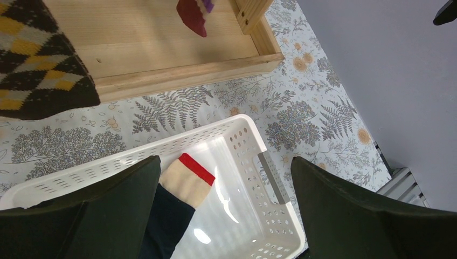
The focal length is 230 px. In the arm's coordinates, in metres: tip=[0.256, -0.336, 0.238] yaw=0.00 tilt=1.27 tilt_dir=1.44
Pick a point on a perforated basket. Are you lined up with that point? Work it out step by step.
Perforated basket: pixel (243, 226)
Where the gripper would land if it went straight down: (168, 193)
Gap right in the picture ~ 0.128 m
Gap up in the picture ~ -0.046 m
Picture right, in the arm's axes = (cos(yaw), sin(yaw)) = (cos(0.00), sin(0.00)) = (1.000, 0.000)
Picture up, in the arm's axes = (-sin(yaw), cos(yaw)) = (0.000, 1.000)
Move = gap right * picture right + gap up * picture up = 0.128 * (1.000, 0.000) + (-0.046) * (0.000, 1.000) = (0.128, -0.046) m
Target = tip + move = (0.256, -0.336) + (0.128, -0.046) = (0.384, -0.382) m
Length of the move = sqrt(0.128**2 + (-0.046)**2) = 0.136 m
Lined up (within 0.02 m)? 0.136 >= 0.02, so no
